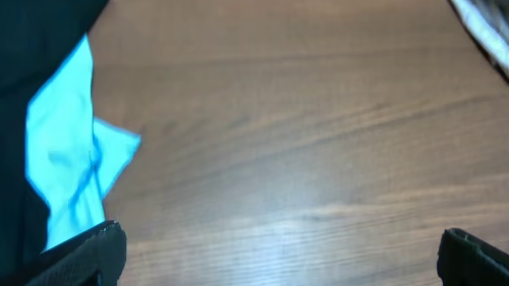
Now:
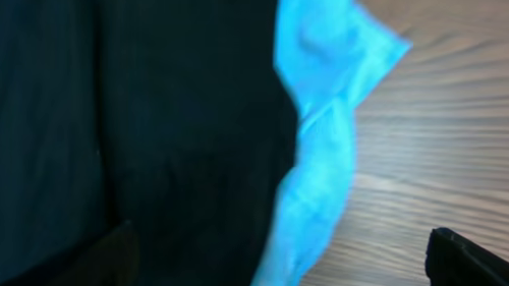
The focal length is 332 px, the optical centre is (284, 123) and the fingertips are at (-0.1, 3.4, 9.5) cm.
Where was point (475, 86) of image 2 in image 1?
[200, 153]
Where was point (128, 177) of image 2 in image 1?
out of view
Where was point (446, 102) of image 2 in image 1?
[180, 171]
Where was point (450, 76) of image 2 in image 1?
[179, 151]
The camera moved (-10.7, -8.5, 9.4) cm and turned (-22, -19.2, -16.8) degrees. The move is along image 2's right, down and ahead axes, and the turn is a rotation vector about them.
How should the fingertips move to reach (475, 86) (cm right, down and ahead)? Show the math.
In image 1: (200, 153)
Lens distortion: small
Corrected for the turn = (200, 153) rotated by (22, 19.2, 16.8) degrees = (326, 14)
Shift in x = 326 - 475 = -149 px
Pixels from centre = 326 - 284 = 42 px
Depth = (focal length * move right - pixels from centre * move ahead) / shift = (332 * (-10.7) - 42 * 9.4) / (-149) = (-3552.4 - 394.8) / (-149) = -3947.2 / (-149) = 26.5 cm
Right of the camera: about 15.5 cm
Down from the camera: about -3.0 cm
Offset = (right, down, depth) - fingertips = (15.5, -3.0, 26.5) - (-0.1, 3.4, 9.5) = (15.6, -6.4, 17.0) cm
Between the fingers? no
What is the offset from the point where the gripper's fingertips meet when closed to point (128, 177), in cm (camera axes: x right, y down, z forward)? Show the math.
In image 1: out of view, so can't triangulate
Depth: about 23.0 cm
Right of the camera = (x - centre x) * depth / focal length = (128 - 284) * 23.0 / 332 = -10.8 cm
Down from the camera = (y - centre y) * depth / focal length = (177 - 123) * 23.0 / 332 = 3.7 cm
Offset = (right, down, depth) - fingertips = (-10.8, 3.7, 23.0) - (-0.1, 3.4, 9.5) = (-10.7, 0.3, 13.5) cm
Between the fingers? no
